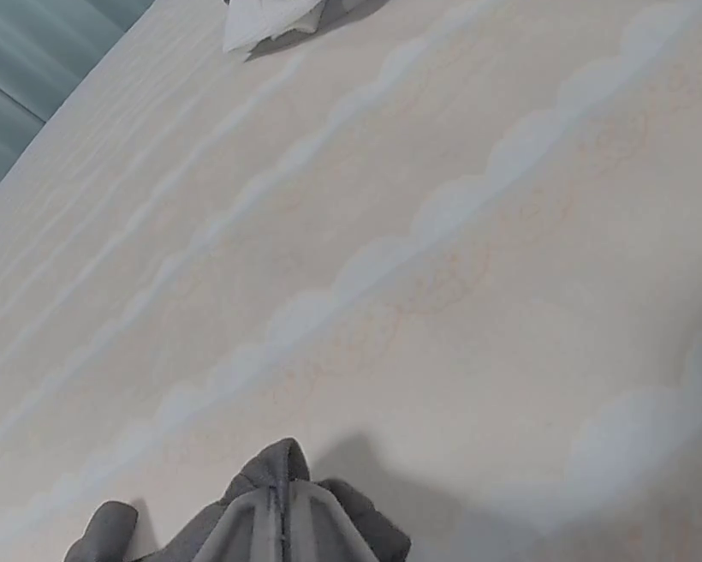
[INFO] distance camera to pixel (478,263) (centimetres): 11.6
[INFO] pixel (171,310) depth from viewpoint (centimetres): 18.2
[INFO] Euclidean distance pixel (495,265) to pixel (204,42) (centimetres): 38.6
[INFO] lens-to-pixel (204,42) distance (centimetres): 37.5
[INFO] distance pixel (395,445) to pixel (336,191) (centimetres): 9.2
